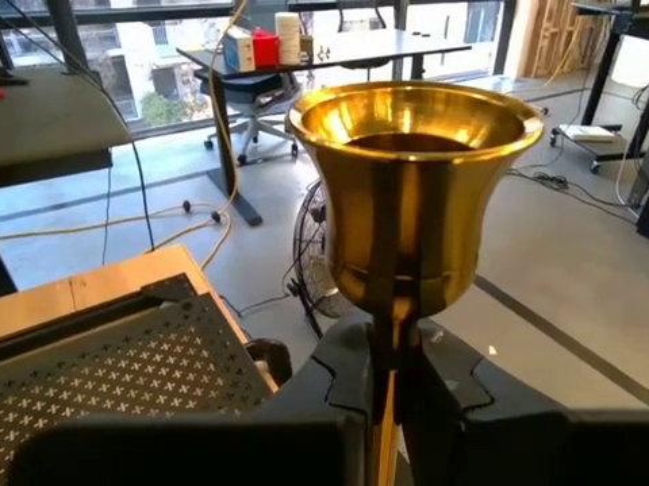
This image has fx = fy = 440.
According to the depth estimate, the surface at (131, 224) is 2.44 meters from the camera.
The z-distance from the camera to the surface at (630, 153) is 2.82 meters.
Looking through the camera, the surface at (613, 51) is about 2.87 meters away.
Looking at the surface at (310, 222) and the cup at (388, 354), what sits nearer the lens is the cup at (388, 354).
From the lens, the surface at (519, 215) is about 2.45 meters away.
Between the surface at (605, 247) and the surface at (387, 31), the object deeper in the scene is the surface at (387, 31).
